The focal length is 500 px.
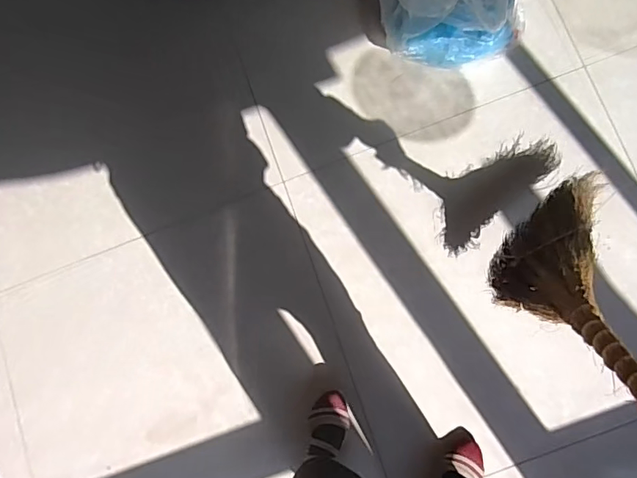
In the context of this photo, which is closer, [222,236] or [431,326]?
[431,326]

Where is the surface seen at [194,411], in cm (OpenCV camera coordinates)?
(-29.5, 41.9, 129.2)

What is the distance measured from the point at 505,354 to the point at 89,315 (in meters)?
1.073

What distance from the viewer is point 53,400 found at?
1428 millimetres

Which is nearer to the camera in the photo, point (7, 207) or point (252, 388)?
point (252, 388)

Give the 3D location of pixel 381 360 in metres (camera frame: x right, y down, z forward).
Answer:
(0.152, 0.286, 1.190)

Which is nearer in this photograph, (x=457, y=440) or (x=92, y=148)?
(x=457, y=440)

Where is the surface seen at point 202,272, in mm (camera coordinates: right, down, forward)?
(-288, 82, 1333)

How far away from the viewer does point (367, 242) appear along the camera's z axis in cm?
123.2

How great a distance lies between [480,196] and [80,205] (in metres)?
1.056

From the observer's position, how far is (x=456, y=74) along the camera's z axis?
1.235 meters

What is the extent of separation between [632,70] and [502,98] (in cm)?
33.5

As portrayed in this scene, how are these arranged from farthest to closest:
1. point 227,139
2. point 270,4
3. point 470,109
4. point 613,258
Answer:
point 270,4
point 227,139
point 470,109
point 613,258

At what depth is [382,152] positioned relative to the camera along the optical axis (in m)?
1.254

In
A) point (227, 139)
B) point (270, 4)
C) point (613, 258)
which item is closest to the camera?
point (613, 258)

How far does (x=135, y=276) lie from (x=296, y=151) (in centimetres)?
53.2

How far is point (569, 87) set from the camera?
3.868ft

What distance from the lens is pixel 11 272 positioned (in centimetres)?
147.4

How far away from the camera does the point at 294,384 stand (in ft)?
4.079

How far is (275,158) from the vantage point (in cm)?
131.8

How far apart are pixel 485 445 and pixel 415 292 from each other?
1.229 feet

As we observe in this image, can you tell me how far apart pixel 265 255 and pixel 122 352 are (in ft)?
1.495

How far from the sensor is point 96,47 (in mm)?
1397
